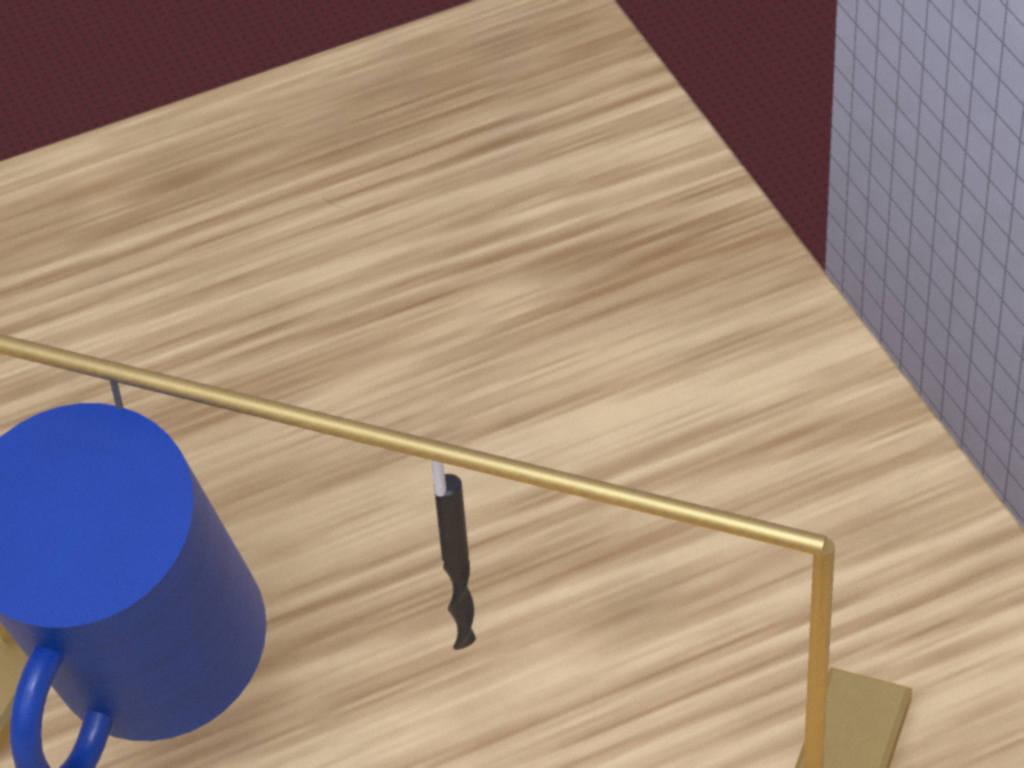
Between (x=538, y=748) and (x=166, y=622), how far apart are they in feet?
0.562

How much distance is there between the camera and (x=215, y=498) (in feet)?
3.565

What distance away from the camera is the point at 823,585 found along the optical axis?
0.836 m

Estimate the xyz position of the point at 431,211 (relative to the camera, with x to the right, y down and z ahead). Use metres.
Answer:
(-0.034, -0.073, 1.187)

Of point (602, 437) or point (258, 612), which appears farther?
point (602, 437)

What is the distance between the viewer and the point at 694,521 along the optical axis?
0.835m

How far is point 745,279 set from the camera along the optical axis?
3.775 ft

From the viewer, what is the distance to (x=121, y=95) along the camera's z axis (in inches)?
104.80

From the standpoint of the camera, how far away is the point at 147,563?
874mm

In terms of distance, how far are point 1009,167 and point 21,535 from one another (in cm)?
57.3

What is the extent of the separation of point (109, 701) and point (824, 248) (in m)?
1.621

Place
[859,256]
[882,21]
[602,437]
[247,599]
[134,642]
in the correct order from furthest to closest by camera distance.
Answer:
[859,256]
[882,21]
[602,437]
[247,599]
[134,642]

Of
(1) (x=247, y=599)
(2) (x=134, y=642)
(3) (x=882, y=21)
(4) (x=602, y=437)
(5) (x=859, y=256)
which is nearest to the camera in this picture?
(2) (x=134, y=642)

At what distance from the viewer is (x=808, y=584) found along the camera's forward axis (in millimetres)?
1044

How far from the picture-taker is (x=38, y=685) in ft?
2.898

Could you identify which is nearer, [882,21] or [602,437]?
[602,437]

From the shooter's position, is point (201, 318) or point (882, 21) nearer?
point (201, 318)

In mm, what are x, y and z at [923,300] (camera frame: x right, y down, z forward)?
(209, -42, 1431)

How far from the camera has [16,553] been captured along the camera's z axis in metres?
0.883

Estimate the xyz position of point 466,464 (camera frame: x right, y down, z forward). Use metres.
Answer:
(-0.014, 0.024, 0.854)

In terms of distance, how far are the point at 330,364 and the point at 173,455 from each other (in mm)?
245

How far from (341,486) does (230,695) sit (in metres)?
0.151

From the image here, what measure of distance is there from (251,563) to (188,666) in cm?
14.6
